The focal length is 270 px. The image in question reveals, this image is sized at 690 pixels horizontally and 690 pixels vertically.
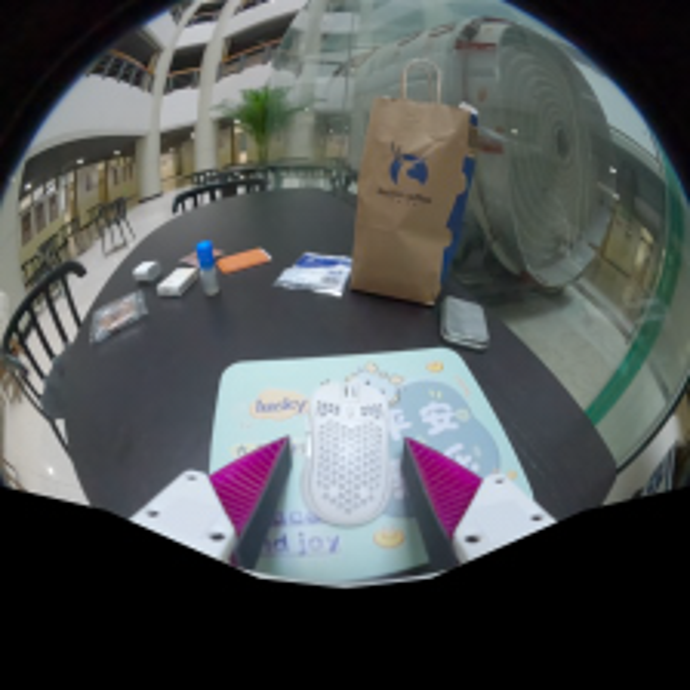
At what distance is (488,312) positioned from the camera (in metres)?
0.390

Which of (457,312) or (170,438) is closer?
(170,438)

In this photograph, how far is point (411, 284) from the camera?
14.39 inches

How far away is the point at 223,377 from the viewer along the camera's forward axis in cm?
25.6

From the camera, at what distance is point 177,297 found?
0.368 meters

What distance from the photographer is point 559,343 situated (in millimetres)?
1571

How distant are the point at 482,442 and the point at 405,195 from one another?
0.285 meters

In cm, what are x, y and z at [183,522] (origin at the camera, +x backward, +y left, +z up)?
(-6.2, 5.5, -6.0)

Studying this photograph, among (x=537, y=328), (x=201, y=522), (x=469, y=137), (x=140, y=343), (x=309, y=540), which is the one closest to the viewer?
(x=201, y=522)

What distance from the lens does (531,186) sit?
3.852ft

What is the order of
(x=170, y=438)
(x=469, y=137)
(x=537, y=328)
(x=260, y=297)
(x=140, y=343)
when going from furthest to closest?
1. (x=537, y=328)
2. (x=260, y=297)
3. (x=140, y=343)
4. (x=469, y=137)
5. (x=170, y=438)

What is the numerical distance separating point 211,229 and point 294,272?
40.5 cm

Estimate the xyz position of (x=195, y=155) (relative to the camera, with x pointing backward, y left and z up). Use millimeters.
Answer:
(-4711, 3818, 4793)

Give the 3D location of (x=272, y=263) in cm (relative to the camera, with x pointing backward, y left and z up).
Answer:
(-46.6, 13.3, 14.7)

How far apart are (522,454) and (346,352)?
0.218 m

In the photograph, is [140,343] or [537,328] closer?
[140,343]

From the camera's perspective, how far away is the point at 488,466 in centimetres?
19.4

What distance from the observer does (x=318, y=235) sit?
0.590m

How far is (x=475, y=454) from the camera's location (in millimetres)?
205

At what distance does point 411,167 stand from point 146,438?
40.5 centimetres

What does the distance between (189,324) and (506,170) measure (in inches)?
55.86

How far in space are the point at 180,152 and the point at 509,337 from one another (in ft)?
26.759

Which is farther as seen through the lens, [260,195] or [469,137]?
[260,195]
